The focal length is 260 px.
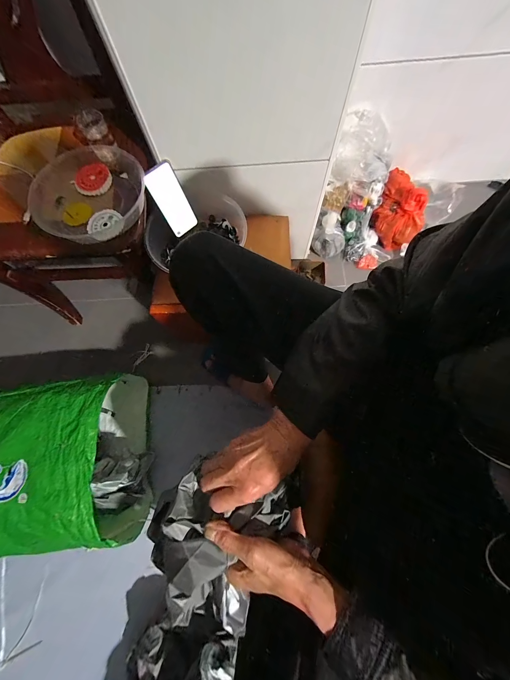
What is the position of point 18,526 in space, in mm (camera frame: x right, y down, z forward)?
(-493, 390, 540)

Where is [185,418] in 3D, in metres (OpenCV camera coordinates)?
(-0.226, 0.256, 0.842)

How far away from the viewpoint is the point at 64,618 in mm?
737

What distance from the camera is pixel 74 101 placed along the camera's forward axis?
0.608m

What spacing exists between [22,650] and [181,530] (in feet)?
2.795

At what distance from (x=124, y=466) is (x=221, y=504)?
527 mm

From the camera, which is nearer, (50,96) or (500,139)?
(50,96)

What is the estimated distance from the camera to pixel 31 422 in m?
0.598

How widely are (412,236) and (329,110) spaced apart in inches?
19.93

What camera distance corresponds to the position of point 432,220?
3.233 ft

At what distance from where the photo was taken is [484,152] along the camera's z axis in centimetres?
101.1

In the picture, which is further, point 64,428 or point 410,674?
point 64,428

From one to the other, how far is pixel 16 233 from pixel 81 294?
51.9 cm

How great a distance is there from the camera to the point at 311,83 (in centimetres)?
55.0

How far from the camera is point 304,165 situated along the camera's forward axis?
0.604m

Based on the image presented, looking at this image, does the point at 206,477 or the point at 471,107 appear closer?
the point at 206,477

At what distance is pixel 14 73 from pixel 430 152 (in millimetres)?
1294

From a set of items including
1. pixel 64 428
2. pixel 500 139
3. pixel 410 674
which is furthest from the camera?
pixel 500 139

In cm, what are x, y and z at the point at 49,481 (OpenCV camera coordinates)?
(-44.4, 30.7, 55.9)

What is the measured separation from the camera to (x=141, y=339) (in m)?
0.898

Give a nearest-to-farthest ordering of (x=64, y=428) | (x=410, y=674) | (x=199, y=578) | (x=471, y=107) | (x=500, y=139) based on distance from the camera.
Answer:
(x=410, y=674) < (x=199, y=578) < (x=64, y=428) < (x=471, y=107) < (x=500, y=139)

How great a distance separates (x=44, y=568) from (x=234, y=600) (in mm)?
804

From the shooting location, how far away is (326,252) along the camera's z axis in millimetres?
959
